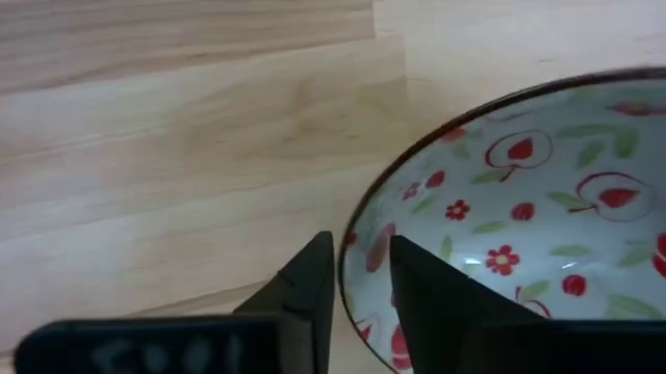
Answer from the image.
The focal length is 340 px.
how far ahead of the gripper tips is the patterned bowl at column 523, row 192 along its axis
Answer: about 0.008 m
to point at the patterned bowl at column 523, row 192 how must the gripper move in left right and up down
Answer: right: 0.052 m / up: 0.017 m
